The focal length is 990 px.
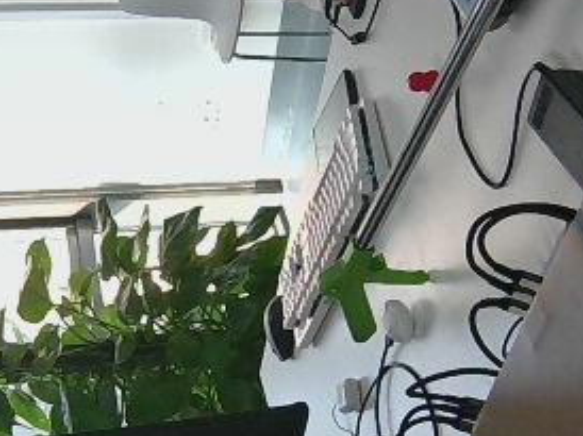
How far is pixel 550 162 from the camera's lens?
821 millimetres

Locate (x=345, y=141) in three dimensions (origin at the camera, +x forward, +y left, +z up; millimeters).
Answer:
(1215, -64, 91)

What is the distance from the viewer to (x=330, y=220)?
4.152 ft

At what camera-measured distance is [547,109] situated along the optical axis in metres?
0.762

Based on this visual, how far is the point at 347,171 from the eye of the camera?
1199 mm

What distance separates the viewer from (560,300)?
661mm

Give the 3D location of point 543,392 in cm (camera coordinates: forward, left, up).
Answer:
(68.5, -17.0, -11.9)

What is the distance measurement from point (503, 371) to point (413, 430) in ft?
1.249

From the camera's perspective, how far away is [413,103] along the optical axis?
1.076m

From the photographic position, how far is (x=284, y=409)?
998mm

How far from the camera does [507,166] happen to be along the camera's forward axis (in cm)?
88.8

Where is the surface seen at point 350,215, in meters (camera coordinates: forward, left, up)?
(1.190, -0.068, 0.002)

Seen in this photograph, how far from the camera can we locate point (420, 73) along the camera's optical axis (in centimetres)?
100.1
